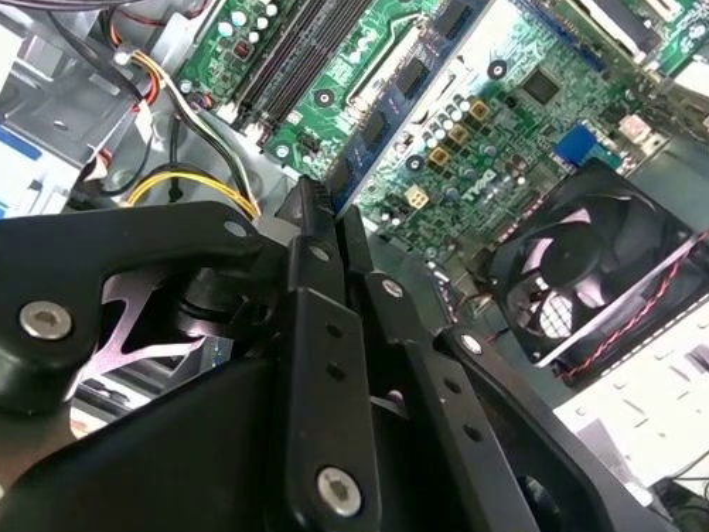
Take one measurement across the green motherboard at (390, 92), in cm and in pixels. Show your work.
True span ≈ 25.6 cm
Edges: (190, 92), (660, 92)
Span in pixels = 660 − 190 = 470 px
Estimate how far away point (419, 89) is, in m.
0.144
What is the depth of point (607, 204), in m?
0.288
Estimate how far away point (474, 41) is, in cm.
32.9
